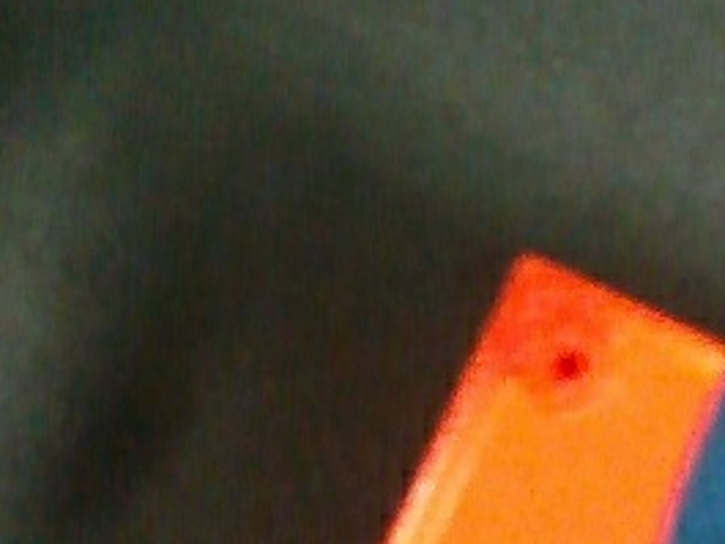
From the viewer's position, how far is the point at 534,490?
0.223 metres

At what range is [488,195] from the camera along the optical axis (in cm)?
22.4

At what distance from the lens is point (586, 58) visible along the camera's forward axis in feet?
0.730

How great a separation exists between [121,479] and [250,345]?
25 mm

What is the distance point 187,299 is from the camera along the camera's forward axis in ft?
0.748

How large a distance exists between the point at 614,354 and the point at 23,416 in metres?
0.111

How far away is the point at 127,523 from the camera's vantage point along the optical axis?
23.0cm

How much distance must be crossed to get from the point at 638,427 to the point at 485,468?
21mm

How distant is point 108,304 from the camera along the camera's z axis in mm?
229

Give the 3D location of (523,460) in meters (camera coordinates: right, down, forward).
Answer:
(0.022, 0.025, 0.223)

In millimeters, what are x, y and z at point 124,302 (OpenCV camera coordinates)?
(-32, 4, 229)

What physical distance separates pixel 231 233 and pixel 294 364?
2.0 cm

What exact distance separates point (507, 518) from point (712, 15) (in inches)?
2.89

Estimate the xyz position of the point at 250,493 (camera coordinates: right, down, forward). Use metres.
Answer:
(-0.015, 0.030, 0.228)

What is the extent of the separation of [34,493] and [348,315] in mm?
49

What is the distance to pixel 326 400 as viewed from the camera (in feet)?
0.744

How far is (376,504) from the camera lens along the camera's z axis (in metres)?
0.226

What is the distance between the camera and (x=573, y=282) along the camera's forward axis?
0.145 m
